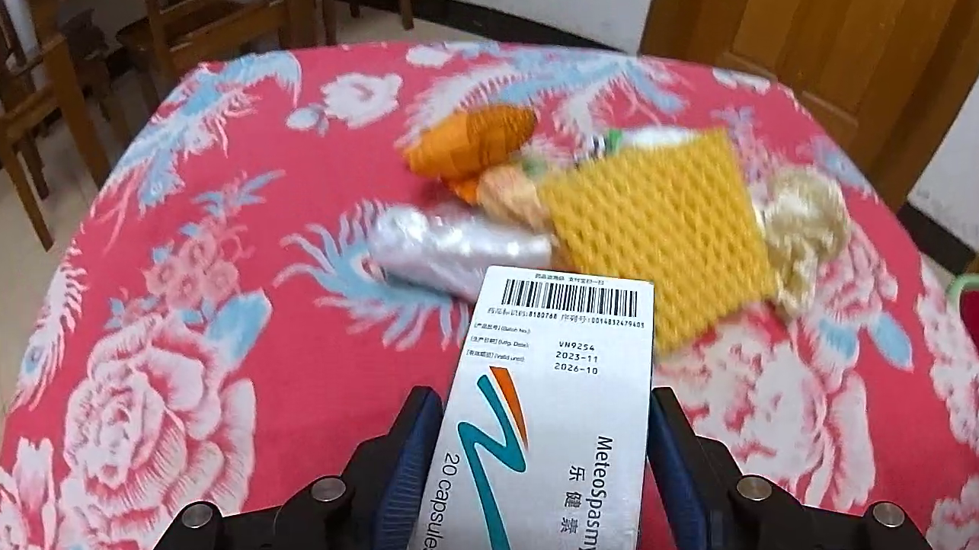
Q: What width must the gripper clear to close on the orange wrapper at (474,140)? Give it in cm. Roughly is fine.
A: 5 centimetres.
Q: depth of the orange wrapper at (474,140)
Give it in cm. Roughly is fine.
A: 20 centimetres.
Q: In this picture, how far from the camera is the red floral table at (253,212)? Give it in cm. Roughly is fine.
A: 21 centimetres.
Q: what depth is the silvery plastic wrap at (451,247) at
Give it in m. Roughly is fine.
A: 0.17 metres.
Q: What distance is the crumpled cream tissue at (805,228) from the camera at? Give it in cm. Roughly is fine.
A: 19 centimetres.
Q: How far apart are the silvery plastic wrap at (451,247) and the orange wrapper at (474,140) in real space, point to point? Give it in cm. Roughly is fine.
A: 5 centimetres.
